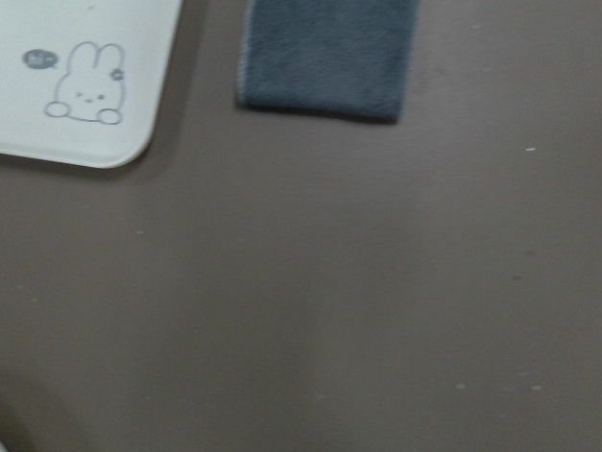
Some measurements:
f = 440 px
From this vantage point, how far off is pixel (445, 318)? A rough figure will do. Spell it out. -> thirty centimetres
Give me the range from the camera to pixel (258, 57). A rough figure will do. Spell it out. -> thirty-three centimetres
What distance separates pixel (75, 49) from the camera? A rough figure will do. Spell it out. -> thirty-four centimetres
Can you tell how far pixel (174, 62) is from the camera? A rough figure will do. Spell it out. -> thirty-three centimetres
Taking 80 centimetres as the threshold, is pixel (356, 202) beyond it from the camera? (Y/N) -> N
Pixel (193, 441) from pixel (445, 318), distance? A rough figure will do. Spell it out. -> nineteen centimetres
